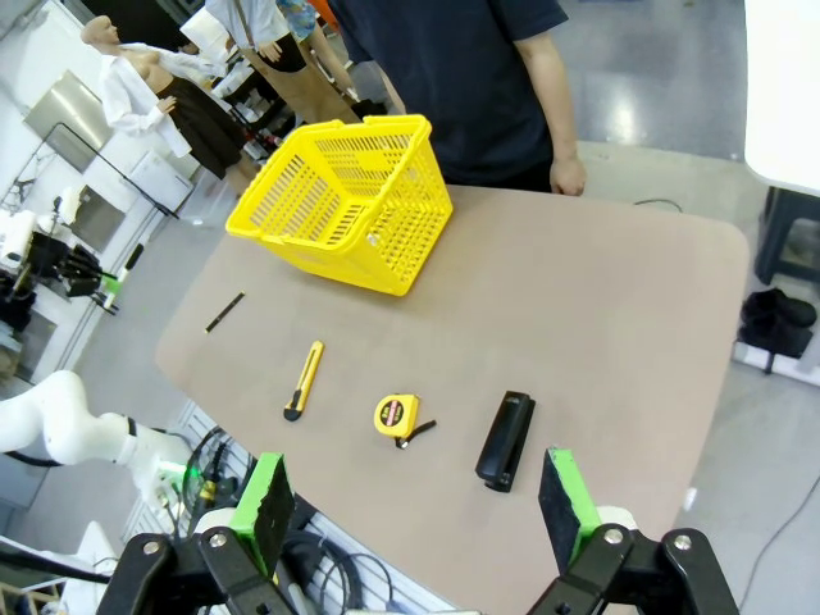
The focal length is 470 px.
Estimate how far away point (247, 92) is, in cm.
274.1
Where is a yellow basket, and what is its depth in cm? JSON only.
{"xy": [305, 201], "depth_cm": 89.5}
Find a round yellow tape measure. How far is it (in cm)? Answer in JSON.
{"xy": [393, 419], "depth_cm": 63.4}
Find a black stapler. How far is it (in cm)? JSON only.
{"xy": [496, 467], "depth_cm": 49.8}
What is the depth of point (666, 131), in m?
1.75
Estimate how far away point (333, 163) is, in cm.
87.7
